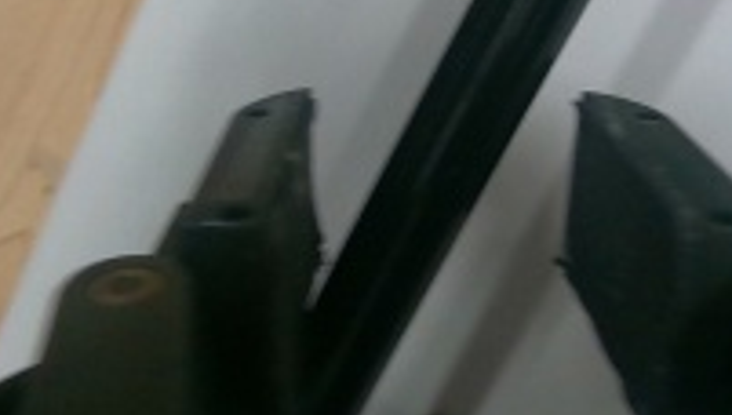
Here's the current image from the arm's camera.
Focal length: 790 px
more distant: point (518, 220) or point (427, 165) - Point (518, 220)
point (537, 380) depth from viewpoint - 13 centimeters
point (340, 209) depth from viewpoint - 13 centimeters
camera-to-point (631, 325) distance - 8 centimeters
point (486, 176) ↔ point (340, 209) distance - 5 centimeters
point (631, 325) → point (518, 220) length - 4 centimeters
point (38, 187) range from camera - 19 centimeters
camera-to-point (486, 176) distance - 9 centimeters
